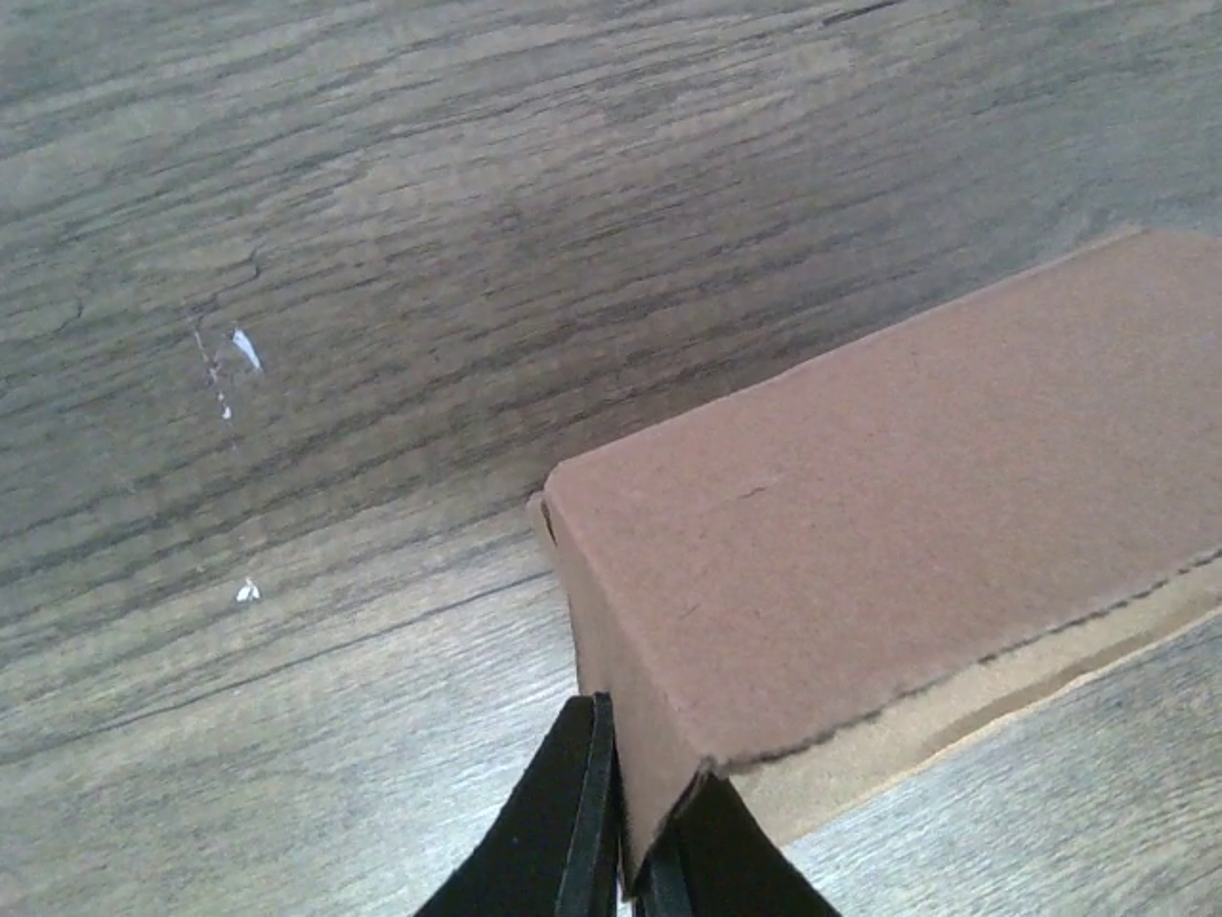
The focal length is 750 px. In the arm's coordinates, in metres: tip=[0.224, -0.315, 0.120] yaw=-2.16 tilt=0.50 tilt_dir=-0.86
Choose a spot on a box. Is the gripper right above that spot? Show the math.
Box: at (837, 568)
Spot straight below the gripper: (564, 610)
Gap right in the picture: about 0.023 m
Gap up in the picture: about 0.023 m
Picture right, in the arm's axes = (cos(yaw), sin(yaw)) = (cos(-2.16), sin(-2.16)) = (-0.556, -0.831)
Picture up, in the arm's axes = (-sin(yaw), cos(yaw)) = (0.831, -0.556)
Move = gap right * picture right + gap up * picture up = 0.023 * (-0.556, -0.831) + 0.023 * (0.831, -0.556) = (0.006, -0.032) m
Goal = tip + move = (0.224, -0.315) + (0.006, -0.032) = (0.230, -0.347) m
Distance to move = sqrt(0.006^2 + (-0.032)^2) = 0.033 m
Lined up (within 0.02 m)? 0.033 >= 0.02, so no
